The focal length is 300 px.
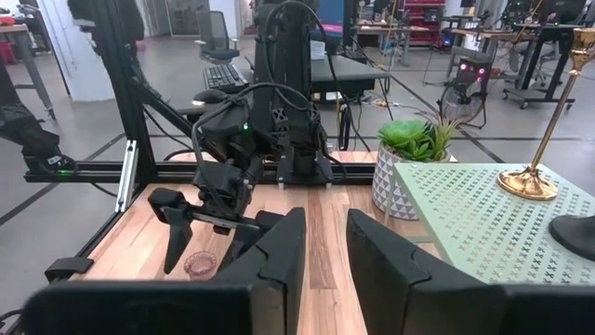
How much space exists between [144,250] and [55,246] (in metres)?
1.569

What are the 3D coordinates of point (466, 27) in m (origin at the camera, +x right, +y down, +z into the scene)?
(2.547, -2.138, 4.537)

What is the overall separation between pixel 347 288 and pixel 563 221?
27.0cm

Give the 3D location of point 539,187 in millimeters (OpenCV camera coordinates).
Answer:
(307, 24, 381)

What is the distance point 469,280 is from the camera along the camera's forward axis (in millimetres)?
59

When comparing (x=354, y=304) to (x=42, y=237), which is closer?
(x=354, y=304)

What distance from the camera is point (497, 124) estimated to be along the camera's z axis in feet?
10.793

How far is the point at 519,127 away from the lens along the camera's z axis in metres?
3.234

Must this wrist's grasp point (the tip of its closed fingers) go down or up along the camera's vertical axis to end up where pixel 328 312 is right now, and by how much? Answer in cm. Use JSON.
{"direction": "down", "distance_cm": 17.4}

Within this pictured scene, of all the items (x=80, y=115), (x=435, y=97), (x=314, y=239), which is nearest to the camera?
(x=314, y=239)

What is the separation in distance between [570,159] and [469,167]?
2953 millimetres

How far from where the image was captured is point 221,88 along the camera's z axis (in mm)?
1063

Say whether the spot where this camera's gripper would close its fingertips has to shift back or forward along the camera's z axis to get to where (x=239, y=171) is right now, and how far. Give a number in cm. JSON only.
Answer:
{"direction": "forward", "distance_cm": 28.1}

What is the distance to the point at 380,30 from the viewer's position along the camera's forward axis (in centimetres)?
496.9

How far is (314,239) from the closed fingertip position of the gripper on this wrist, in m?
0.433

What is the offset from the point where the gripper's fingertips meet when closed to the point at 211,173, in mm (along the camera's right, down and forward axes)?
(-119, -13, 269)

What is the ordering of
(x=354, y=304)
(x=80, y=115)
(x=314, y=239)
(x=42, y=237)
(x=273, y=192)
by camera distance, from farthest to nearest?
1. (x=80, y=115)
2. (x=42, y=237)
3. (x=273, y=192)
4. (x=314, y=239)
5. (x=354, y=304)

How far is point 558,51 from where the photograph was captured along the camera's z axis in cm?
380.3

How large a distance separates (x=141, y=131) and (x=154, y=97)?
8.6 cm

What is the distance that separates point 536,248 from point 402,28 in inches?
211.34

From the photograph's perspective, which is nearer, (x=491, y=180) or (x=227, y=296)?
(x=227, y=296)

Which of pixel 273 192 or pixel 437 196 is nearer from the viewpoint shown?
pixel 437 196

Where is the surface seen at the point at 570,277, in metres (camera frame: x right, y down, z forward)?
(0.240, 0.096, 0.265)

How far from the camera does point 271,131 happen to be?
1.540 ft

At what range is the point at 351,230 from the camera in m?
0.091

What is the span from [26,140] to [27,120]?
4.1 cm

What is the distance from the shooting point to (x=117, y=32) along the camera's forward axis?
53.7cm
